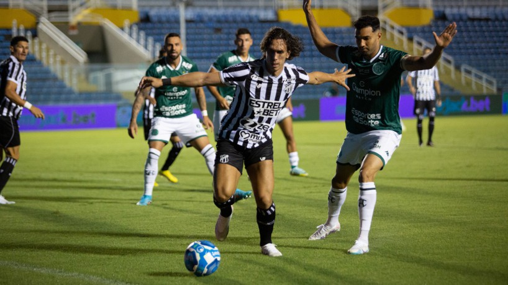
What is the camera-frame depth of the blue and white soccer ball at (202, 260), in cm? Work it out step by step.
Opposite edges: (183, 258), (220, 258)
Real size across the view ≈ 28.5 cm
Size in the image = 220 - 183 = 37 px
Focal length ≈ 1310 px
Distance from the camera = focal length · real size / size in the image = 1310 · 28.5 / 37 = 1009.1 cm
